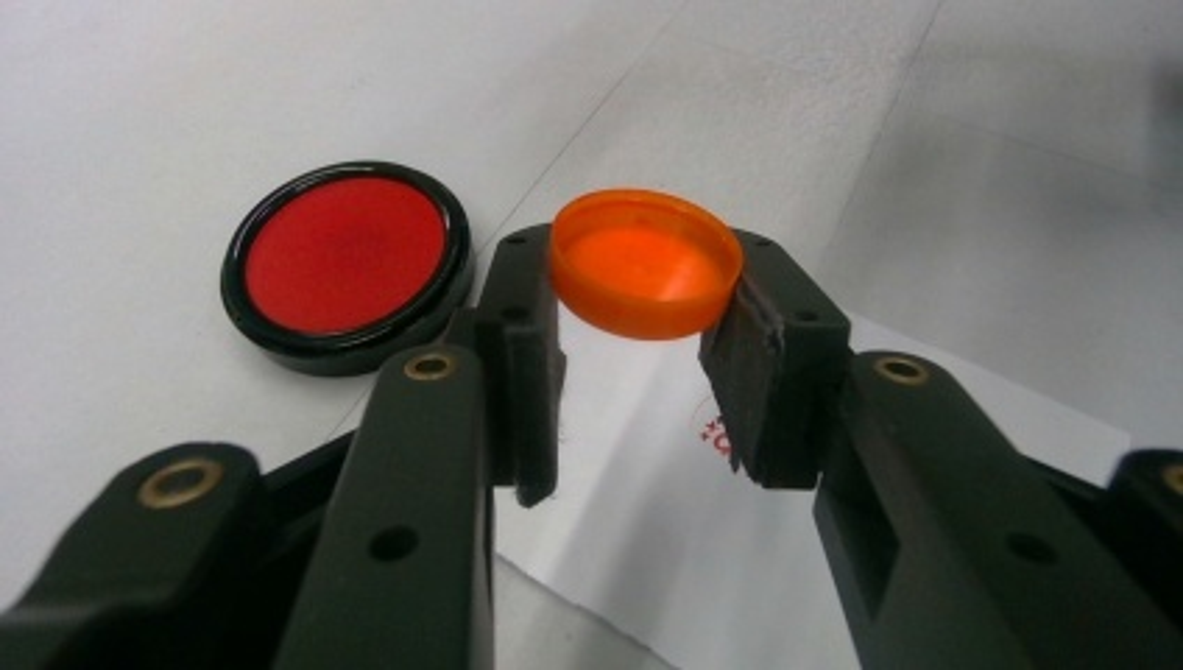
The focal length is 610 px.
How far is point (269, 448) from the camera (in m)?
0.152
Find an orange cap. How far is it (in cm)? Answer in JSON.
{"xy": [643, 261], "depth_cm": 8.1}
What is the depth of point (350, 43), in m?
0.240
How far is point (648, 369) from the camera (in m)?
0.162
